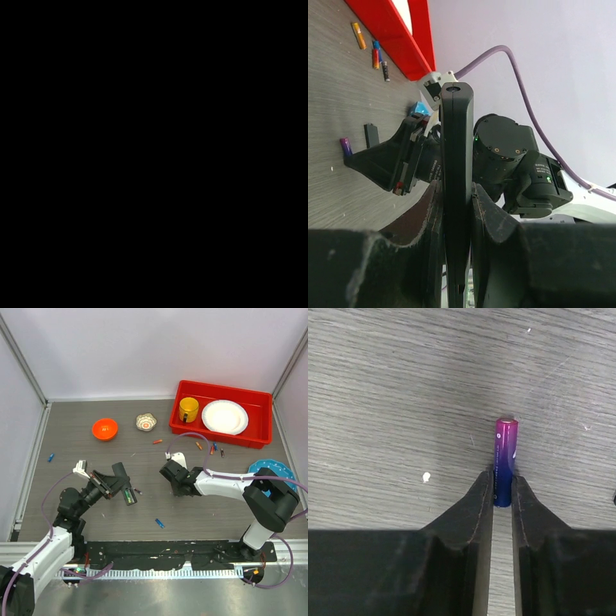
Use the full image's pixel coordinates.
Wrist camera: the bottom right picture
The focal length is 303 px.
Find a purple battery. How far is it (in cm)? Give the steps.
Pixel: (505, 454)
Edges: (502, 507), (507, 418)
Apparent size = √((507 - 502)² + (507 - 418)²) = 89 px
Real size ≈ 4.4 cm
Distance from the camera = focal length · real size / apparent size = 303 · 4.4 / 89 = 15.0 cm
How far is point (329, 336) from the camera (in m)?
0.124
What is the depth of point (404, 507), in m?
0.153
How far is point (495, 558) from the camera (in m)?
0.167
